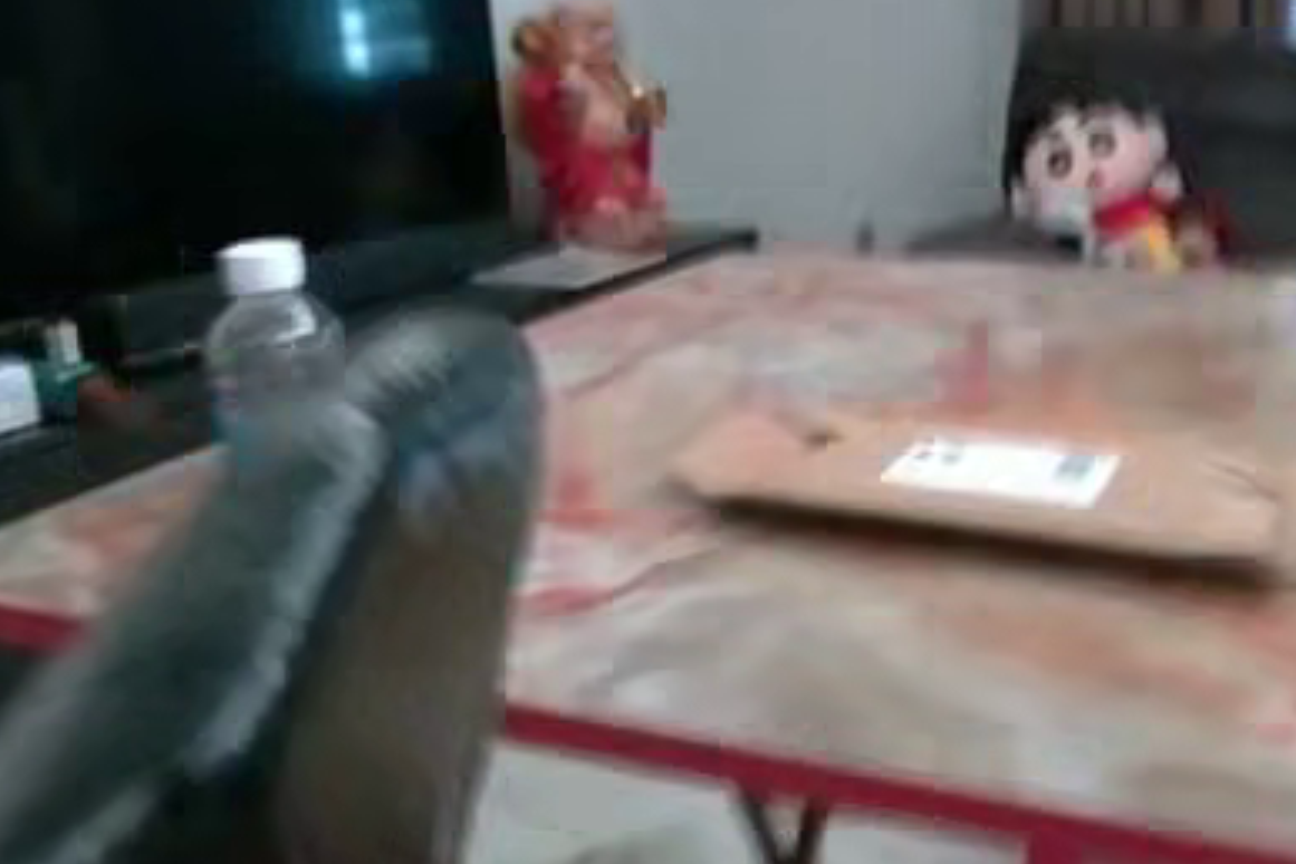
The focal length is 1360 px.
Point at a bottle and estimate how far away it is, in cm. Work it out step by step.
Location: (272, 353)
Endpoints: (206, 347), (338, 322)
Size in pixels = sqrt((338 - 206)^2 + (347 - 322)^2) = 134 px
Actual size ≈ 5.7 cm
Distance from the camera = focal length * actual size / size in pixels = 1360 * 5.7 / 134 = 57.9 cm
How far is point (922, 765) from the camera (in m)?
0.41
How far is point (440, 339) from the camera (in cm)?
8.9
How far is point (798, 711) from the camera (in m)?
0.45
